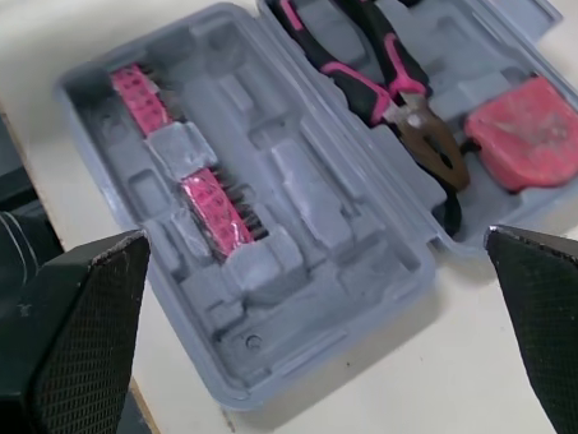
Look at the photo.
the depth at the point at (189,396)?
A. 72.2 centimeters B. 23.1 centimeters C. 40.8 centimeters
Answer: B. 23.1 centimeters
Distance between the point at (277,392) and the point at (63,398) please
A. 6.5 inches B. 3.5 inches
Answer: A. 6.5 inches
